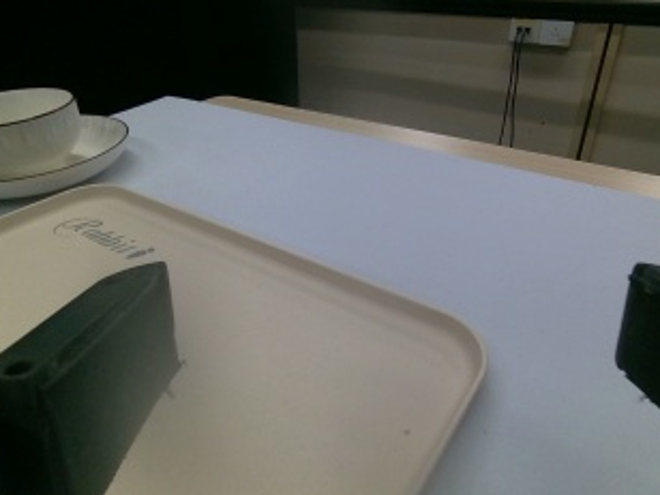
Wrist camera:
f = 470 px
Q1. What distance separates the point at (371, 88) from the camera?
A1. approximately 165.9 centimeters

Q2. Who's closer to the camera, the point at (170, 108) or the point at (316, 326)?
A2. the point at (316, 326)

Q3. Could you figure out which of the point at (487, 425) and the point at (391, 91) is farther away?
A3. the point at (391, 91)

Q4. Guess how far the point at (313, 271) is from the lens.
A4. approximately 30.3 centimeters

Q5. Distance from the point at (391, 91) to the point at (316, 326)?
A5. approximately 149.1 centimeters

